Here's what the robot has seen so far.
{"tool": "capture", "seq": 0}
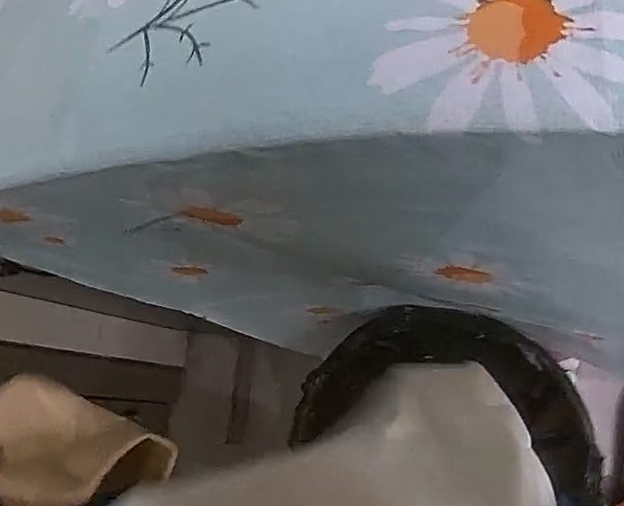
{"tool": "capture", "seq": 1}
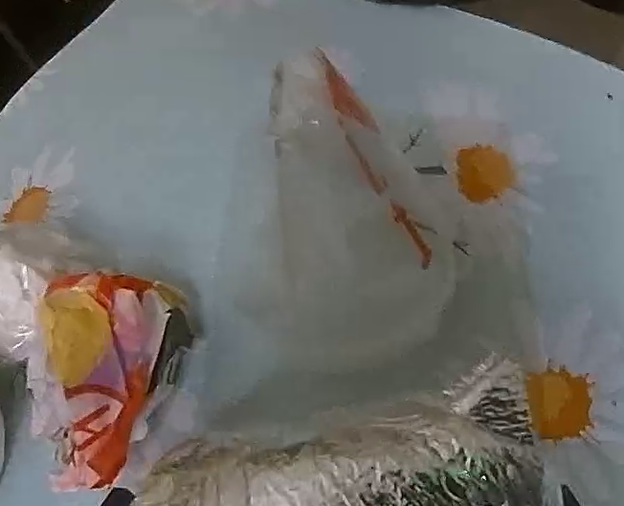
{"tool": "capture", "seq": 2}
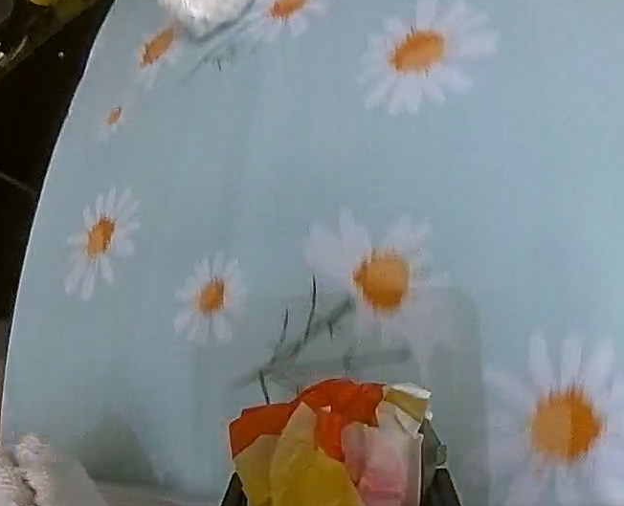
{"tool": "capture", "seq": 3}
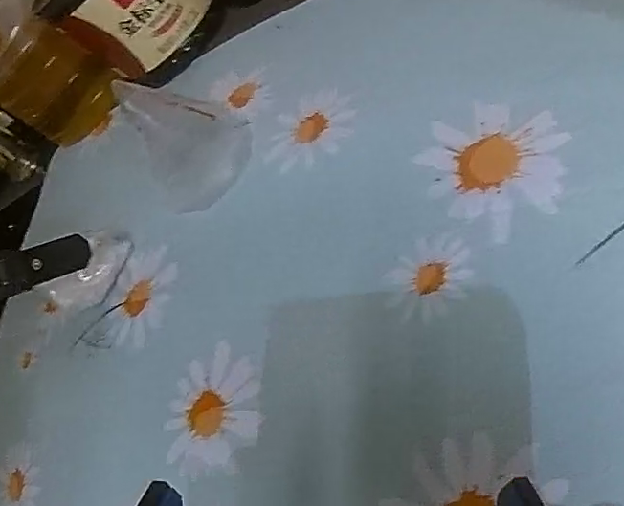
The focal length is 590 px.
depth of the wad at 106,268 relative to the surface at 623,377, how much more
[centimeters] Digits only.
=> 17.5
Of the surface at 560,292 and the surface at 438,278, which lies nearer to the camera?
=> surface at 560,292
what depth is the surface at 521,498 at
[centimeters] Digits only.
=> 9.9
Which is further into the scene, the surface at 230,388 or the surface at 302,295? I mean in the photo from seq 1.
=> surface at 230,388
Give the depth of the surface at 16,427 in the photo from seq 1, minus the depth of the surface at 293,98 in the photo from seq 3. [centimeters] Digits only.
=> -13.1
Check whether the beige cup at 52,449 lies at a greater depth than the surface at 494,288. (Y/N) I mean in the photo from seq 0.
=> N
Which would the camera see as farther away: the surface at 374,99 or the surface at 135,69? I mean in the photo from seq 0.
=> surface at 135,69
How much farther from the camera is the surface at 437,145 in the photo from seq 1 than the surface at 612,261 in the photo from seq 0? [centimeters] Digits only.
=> 2.5
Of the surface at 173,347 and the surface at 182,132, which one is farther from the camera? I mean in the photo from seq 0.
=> surface at 173,347
